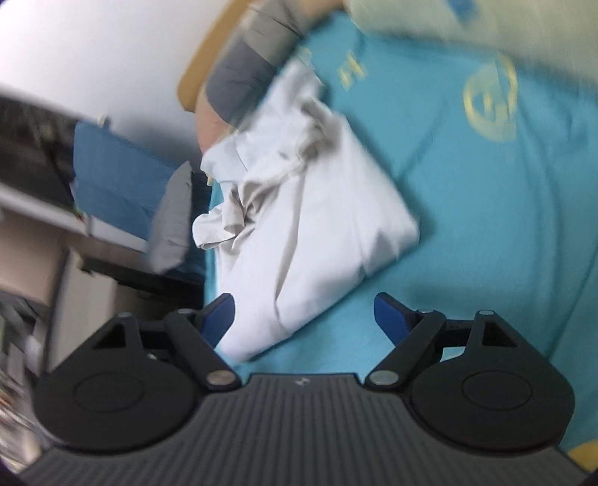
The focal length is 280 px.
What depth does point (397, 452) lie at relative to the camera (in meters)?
0.036

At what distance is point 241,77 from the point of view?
0.512 metres

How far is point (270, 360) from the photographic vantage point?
0.285 m

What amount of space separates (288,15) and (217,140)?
320mm

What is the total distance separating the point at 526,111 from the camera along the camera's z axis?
14.2 cm

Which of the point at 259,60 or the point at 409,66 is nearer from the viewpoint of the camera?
the point at 409,66

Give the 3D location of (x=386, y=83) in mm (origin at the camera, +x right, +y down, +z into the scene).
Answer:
(93, -169, 273)

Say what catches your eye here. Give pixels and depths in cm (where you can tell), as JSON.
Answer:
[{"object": "grey cushion", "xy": [172, 222], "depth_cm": 84.3}, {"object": "shirt", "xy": [310, 224]}]

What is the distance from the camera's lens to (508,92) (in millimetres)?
154

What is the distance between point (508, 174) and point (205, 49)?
36.37 inches

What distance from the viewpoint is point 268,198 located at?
1.049 feet

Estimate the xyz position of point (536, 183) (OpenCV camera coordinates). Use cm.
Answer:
(15.3, -3.3, 13.4)

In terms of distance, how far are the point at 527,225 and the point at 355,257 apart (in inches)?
5.02

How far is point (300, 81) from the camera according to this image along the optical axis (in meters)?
0.361

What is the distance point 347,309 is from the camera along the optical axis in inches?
8.94

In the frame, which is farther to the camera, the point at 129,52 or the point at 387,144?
the point at 129,52

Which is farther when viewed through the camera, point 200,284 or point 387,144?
point 200,284

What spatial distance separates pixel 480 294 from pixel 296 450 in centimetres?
15.9
